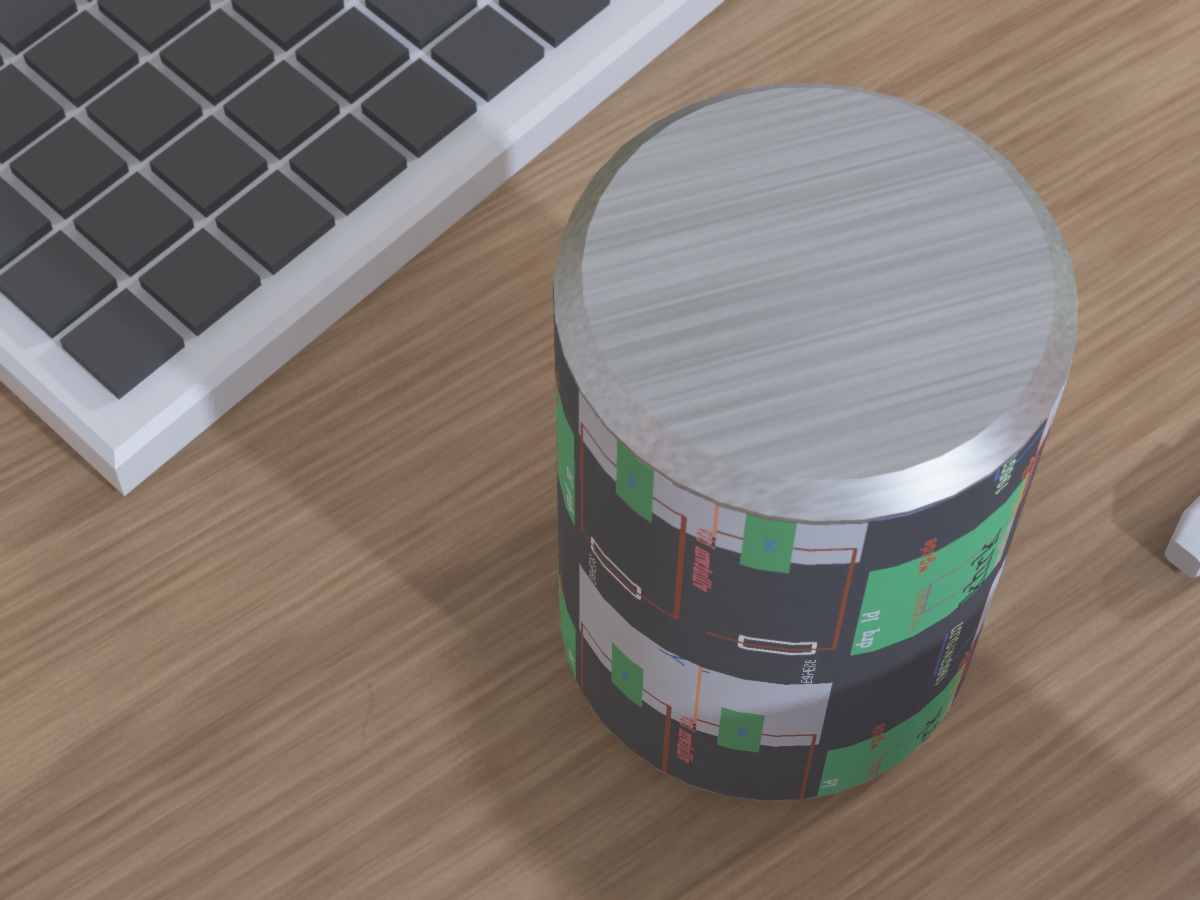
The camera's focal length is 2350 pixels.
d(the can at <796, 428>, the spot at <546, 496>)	5.0 in
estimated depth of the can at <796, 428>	12.4 in
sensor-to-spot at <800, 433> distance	12.4 in
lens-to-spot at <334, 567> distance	16.8 in
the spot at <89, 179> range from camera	17.7 in
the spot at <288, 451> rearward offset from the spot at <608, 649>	2.4 in
